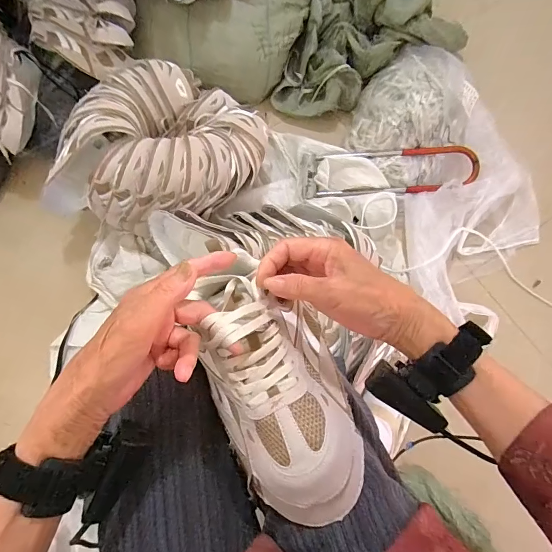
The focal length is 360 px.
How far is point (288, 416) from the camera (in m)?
0.293
